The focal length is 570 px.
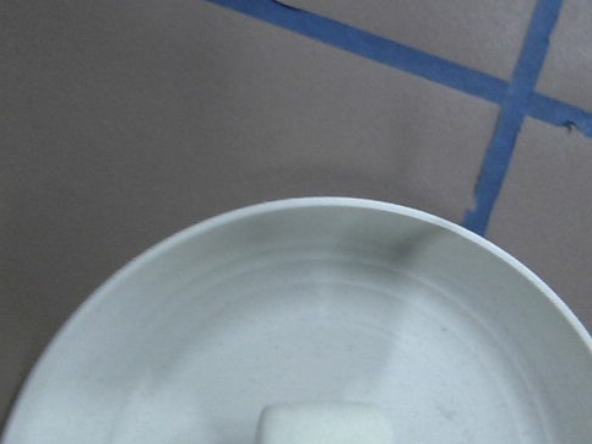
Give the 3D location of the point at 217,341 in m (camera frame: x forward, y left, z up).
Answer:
(0.199, 0.028, -0.042)

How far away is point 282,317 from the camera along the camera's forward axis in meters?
0.201

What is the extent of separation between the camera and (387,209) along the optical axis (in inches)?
7.46

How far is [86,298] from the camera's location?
0.664 feet

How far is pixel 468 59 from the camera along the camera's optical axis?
22.0 cm

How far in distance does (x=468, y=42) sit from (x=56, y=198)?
16.6 cm

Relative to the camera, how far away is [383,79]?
0.218m

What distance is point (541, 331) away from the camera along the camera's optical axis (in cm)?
19.4

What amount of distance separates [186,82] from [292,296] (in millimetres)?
89

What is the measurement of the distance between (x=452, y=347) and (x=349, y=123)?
9.0 centimetres

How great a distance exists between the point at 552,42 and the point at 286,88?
4.12 inches

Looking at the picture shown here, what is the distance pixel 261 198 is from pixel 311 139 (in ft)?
0.095

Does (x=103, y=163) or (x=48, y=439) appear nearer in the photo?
(x=48, y=439)

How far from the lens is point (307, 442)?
0.143 meters

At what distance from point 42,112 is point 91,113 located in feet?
0.059

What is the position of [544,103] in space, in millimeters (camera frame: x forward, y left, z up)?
(220, -95, 45)

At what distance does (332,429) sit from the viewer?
0.146 metres

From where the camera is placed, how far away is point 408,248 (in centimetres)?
19.6

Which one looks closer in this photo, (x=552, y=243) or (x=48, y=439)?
(x=48, y=439)

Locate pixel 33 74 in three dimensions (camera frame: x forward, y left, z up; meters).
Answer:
(0.211, 0.098, 0.055)

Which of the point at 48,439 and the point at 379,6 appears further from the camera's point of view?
the point at 379,6
